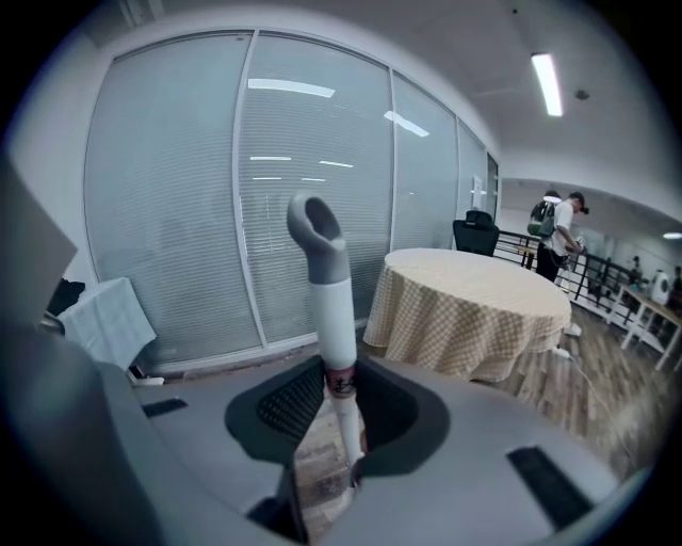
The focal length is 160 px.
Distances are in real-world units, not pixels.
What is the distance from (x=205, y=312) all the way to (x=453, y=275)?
1356 mm

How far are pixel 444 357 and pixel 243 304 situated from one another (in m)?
1.092

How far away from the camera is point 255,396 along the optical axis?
52mm

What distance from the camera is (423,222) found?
1.412 metres

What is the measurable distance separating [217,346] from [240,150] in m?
1.234

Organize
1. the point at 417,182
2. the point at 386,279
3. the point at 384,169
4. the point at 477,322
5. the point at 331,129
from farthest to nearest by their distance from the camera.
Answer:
1. the point at 417,182
2. the point at 384,169
3. the point at 331,129
4. the point at 386,279
5. the point at 477,322

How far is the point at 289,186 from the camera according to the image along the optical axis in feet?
2.731

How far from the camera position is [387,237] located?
126.7 centimetres

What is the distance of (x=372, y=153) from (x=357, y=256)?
2.536 ft

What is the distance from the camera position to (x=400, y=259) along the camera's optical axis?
2.671 feet

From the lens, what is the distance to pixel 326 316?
85mm

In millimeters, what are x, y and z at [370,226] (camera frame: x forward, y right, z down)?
(1163, 207, -374)

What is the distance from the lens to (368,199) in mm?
1084

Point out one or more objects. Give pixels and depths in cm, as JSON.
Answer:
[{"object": "broom handle", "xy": [333, 310], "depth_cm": 8.4}]

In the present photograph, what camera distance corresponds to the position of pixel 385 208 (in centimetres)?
117.2

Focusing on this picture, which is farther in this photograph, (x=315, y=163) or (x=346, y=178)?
(x=346, y=178)

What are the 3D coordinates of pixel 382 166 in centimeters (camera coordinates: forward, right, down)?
(104.4, 29.3, -81.8)

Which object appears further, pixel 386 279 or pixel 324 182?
pixel 324 182
